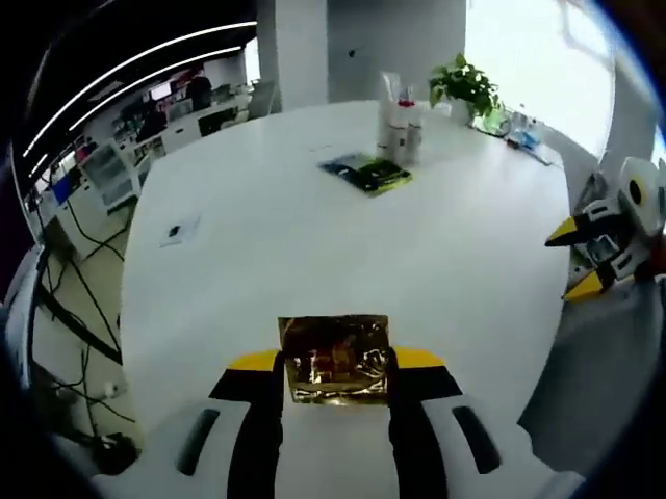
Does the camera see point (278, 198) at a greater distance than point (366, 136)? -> no
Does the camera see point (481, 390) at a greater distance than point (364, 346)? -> yes
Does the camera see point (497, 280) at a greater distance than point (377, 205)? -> no
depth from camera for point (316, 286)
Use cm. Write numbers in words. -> twenty-two centimetres
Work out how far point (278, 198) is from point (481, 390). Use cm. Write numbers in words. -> thirty-six centimetres
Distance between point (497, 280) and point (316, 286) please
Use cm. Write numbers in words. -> twenty-one centimetres
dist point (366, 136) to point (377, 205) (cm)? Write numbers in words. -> thirty-three centimetres
